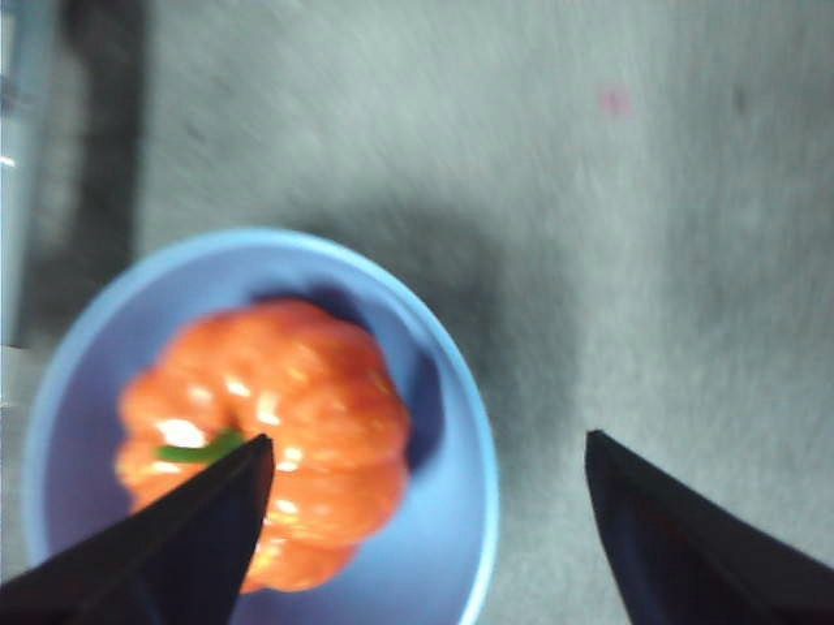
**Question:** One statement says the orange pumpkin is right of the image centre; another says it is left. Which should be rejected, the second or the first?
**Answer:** the first

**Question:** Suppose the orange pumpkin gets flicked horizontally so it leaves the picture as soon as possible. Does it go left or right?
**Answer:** left

